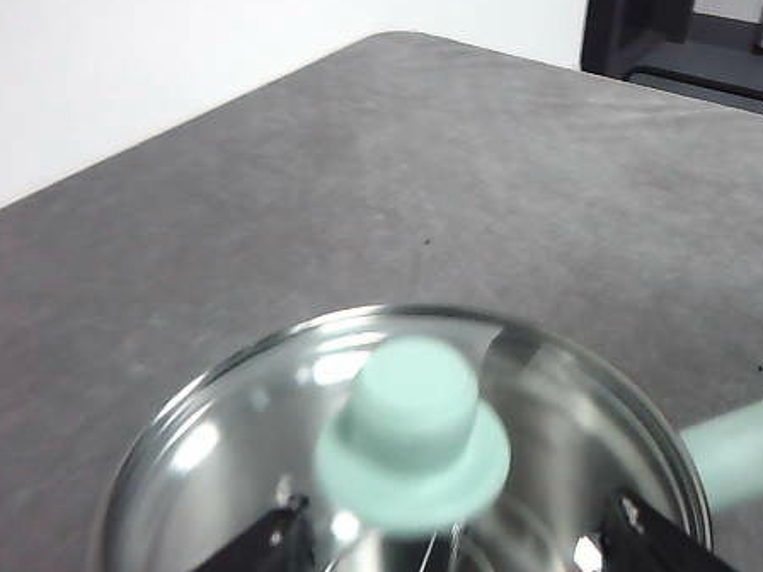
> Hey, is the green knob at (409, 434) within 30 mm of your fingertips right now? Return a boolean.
False
